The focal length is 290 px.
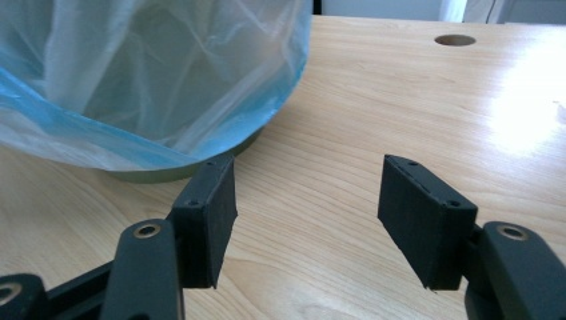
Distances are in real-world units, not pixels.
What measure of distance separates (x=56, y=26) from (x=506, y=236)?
185mm

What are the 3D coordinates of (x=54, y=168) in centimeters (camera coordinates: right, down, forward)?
(-20.6, 0.8, 25.9)

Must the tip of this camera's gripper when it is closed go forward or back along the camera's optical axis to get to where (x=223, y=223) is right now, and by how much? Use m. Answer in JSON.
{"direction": "back", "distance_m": 0.024}

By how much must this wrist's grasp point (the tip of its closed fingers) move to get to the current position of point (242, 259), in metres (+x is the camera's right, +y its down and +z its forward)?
(-0.032, 0.050, 0.053)

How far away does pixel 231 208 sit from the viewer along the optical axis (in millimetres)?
103

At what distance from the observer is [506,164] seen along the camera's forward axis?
19.8 cm

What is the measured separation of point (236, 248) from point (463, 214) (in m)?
0.13

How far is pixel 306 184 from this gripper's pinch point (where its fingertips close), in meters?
0.10

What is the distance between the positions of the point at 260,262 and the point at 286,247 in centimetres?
1.7

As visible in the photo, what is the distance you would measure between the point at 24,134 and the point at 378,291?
0.678 feet

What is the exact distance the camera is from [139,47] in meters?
0.14

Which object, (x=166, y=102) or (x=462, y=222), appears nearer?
(x=462, y=222)

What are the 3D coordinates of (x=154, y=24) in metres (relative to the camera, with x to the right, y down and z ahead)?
(-0.063, -0.066, 0.141)

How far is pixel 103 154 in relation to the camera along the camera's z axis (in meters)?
0.17

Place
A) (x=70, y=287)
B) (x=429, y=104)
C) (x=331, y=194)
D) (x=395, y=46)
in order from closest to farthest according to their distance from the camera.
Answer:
1. (x=70, y=287)
2. (x=331, y=194)
3. (x=429, y=104)
4. (x=395, y=46)

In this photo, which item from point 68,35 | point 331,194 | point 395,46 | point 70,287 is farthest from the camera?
point 395,46

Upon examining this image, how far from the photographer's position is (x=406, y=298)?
5.48 inches

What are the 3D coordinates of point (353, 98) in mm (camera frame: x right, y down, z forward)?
(72, -63, 297)

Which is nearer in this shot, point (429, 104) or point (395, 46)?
point (429, 104)

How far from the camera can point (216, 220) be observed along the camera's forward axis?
0.08 metres

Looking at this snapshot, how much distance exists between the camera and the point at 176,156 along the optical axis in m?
0.17

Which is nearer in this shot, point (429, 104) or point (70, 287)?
point (70, 287)

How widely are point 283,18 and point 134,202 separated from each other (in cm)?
16.5

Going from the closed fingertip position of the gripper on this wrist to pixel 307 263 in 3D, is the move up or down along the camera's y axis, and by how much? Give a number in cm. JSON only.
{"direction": "down", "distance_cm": 5.1}

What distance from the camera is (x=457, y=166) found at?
0.20 m

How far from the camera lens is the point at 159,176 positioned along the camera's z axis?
0.22m

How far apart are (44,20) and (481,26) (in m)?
0.51
